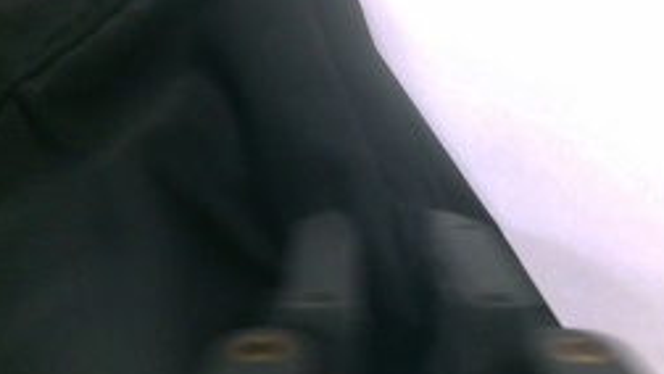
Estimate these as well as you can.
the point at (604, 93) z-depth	6 inches
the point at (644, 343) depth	4 inches
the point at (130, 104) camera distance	6 inches
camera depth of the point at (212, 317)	4 inches
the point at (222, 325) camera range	4 inches
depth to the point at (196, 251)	5 inches
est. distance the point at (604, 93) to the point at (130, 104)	5 inches
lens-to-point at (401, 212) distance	4 inches
